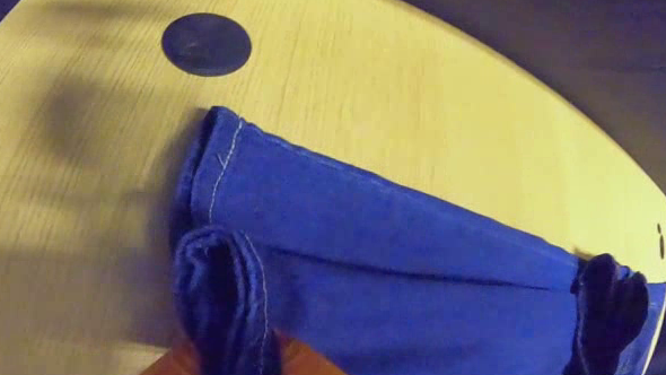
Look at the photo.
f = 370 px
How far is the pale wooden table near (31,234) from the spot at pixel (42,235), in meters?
Best guess: 0.006 meters.
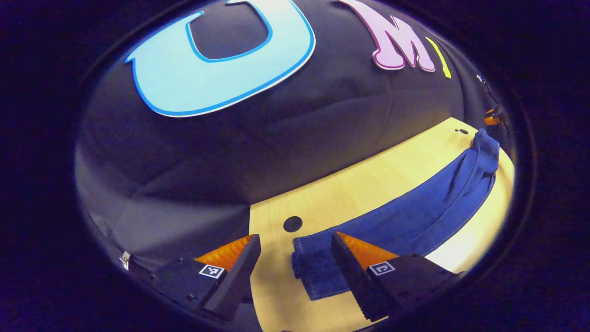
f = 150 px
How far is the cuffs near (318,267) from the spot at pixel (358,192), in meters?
Best guess: 0.243 meters.
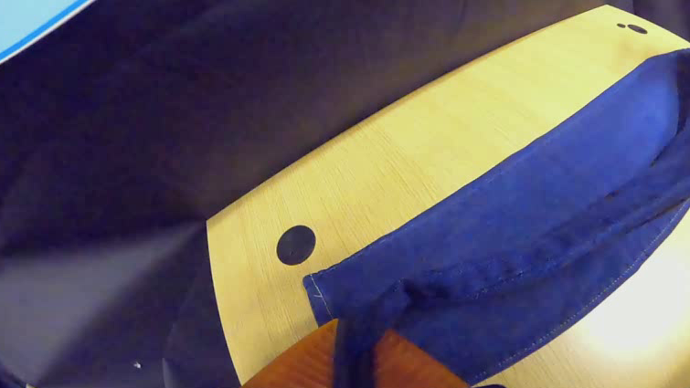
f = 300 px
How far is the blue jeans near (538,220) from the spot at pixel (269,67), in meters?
Best guess: 0.295 meters.
